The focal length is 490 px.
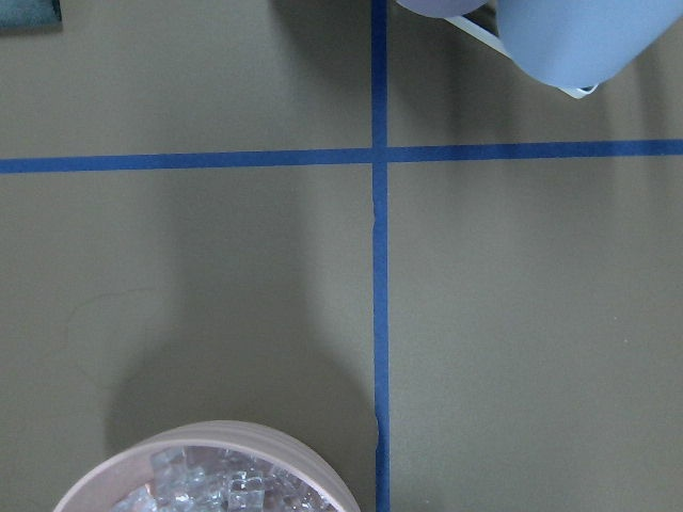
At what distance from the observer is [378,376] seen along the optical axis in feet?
1.140

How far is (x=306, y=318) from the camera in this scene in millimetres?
347

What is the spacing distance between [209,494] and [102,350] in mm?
129

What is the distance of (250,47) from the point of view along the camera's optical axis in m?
0.331

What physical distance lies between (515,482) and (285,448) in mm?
175

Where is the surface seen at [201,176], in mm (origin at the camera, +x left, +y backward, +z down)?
(98, -343, -54)

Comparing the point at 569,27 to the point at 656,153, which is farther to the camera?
the point at 656,153

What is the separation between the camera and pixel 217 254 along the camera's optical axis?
1.139 feet

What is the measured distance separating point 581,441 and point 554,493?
0.042 metres

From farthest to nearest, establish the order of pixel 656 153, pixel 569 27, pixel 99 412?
pixel 99 412
pixel 656 153
pixel 569 27

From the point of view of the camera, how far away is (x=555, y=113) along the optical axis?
321 millimetres

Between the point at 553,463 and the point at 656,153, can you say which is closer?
the point at 656,153

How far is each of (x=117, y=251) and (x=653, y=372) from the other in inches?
14.98

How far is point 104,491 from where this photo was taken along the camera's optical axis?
30.2 centimetres

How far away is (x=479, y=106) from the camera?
0.324 metres

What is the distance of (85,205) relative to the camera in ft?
1.150

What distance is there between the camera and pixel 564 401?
0.340 meters

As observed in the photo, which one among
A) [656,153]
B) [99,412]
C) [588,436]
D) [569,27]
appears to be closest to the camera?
[569,27]

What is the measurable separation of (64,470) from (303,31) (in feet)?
1.199

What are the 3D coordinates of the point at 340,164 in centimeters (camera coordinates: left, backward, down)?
(0.1, -33.5, -6.1)

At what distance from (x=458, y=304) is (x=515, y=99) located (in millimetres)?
141

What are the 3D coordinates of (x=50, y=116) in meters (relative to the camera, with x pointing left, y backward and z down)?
(0.205, -0.346, -0.097)
